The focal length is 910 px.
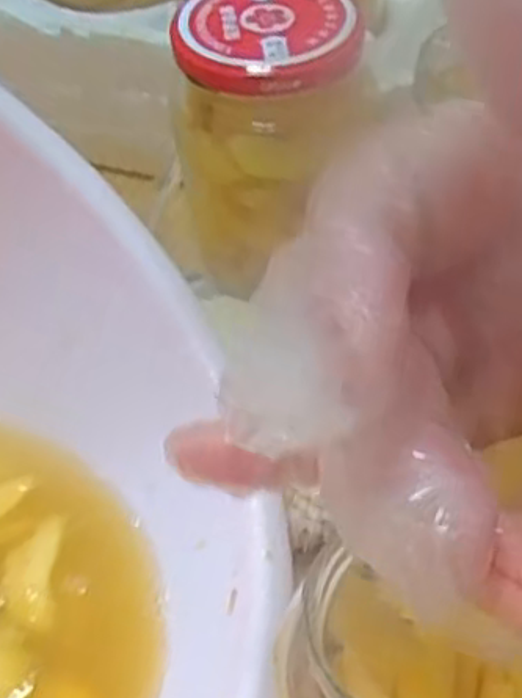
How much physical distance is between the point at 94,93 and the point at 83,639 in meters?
0.283

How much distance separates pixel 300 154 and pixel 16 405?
0.140m

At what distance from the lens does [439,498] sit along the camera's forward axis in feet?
0.417

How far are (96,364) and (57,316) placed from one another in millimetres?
21

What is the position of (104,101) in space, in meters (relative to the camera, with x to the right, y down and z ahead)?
(-0.072, -0.113, 0.472)

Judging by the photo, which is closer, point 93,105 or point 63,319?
point 63,319

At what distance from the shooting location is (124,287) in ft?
1.011

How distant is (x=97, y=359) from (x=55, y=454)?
3.8 centimetres

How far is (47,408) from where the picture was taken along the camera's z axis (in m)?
0.329

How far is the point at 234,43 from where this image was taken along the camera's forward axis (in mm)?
354

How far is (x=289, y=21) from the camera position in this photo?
0.364m

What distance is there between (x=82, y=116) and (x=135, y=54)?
0.041m

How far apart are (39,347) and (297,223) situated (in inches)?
4.73

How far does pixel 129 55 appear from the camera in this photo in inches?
18.17

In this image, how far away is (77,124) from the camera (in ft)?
1.580

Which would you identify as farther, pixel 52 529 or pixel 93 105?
pixel 93 105

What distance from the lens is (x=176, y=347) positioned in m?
0.298

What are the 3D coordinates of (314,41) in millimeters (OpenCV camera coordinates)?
(21, -108, 353)

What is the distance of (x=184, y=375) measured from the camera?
295mm

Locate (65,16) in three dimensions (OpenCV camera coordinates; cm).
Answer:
(-8.8, -15.0, 47.3)
